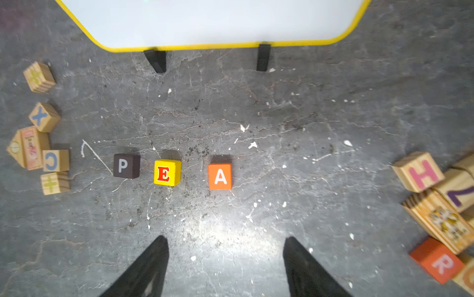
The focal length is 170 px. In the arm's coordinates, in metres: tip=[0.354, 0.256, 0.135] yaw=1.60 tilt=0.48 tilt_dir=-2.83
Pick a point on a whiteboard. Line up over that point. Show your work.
Whiteboard: at (124, 25)
Spot straight below the gripper: (243, 189)
Gap right in the picture ≈ -0.130 m
Gap up in the picture ≈ 0.178 m
Picture right, in the arm's axes = (cos(yaw), sin(yaw)) = (cos(1.60), sin(1.60)) = (-0.029, 1.000)
Picture up, in the arm's axes = (-sin(yaw), cos(yaw)) = (-1.000, -0.029)
Move = gap right * picture right + gap up * picture up = -0.130 * (-0.029, 1.000) + 0.178 * (-1.000, -0.029) = (-0.174, -0.135) m
Target = tip + move = (0.354, 0.256) + (-0.174, -0.135) = (0.180, 0.121) m
Length of the move = sqrt((-0.174)^2 + (-0.135)^2) = 0.220 m
Lined up before the move (within 0.02 m)? 0.220 >= 0.02, so no
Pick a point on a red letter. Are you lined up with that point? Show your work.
Red letter: at (163, 177)
Spot straight below the gripper: (243, 189)
Gap right in the picture ≈ -0.101 m
Gap up in the picture ≈ 0.015 m
Picture right, in the arm's axes = (cos(yaw), sin(yaw)) = (cos(1.60), sin(1.60)) = (-0.029, 1.000)
Picture up, in the arm's axes = (-sin(yaw), cos(yaw)) = (-1.000, -0.029)
Move = gap right * picture right + gap up * picture up = -0.101 * (-0.029, 1.000) + 0.015 * (-1.000, -0.029) = (-0.012, -0.101) m
Target = tip + move = (0.354, 0.256) + (-0.012, -0.101) = (0.342, 0.155) m
Length of the move = sqrt((-0.012)^2 + (-0.101)^2) = 0.102 m
Lined up (within 0.02 m)? 0.102 >= 0.02, so no
